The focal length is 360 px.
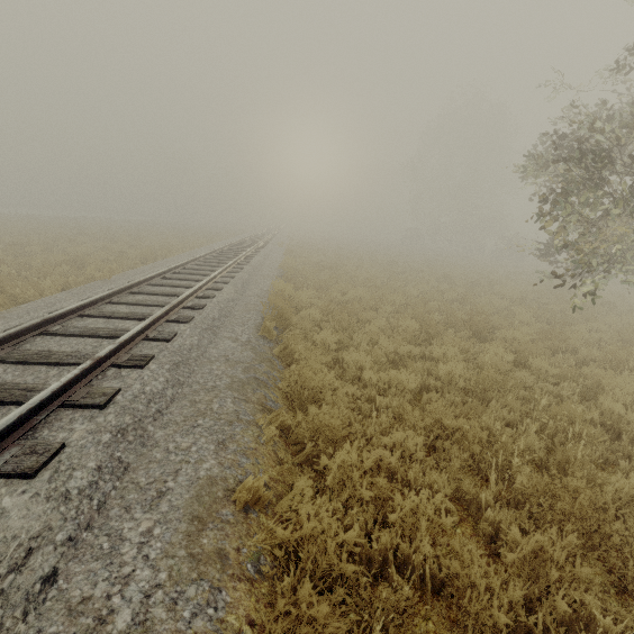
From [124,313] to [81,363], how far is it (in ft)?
8.29

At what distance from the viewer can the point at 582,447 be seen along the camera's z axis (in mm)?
4171

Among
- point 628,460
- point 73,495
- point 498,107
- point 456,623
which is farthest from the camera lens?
point 498,107

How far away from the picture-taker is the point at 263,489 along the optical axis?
10.3ft

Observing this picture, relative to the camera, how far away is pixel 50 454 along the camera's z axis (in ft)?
10.2

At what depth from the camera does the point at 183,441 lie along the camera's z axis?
3.75 m

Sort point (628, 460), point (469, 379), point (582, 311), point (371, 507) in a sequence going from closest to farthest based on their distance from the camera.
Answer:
point (371, 507)
point (628, 460)
point (469, 379)
point (582, 311)

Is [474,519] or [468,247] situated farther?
[468,247]

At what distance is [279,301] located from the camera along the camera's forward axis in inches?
318

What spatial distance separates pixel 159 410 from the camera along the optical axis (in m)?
4.21

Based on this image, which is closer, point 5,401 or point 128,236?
point 5,401

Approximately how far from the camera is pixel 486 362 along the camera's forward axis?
6812mm

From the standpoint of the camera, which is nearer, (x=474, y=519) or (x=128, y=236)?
(x=474, y=519)

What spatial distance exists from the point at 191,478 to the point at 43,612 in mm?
1261

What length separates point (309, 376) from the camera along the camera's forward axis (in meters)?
5.38

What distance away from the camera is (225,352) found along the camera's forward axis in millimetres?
6213

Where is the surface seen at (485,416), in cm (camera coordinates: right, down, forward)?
(248, 147, 518)

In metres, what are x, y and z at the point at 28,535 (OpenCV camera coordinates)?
(-1.93, 1.47, 2.45)

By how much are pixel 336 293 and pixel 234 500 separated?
9.31 meters

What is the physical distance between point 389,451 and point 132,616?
9.59 ft

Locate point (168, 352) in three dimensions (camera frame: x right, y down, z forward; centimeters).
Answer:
(-228, 55, 562)
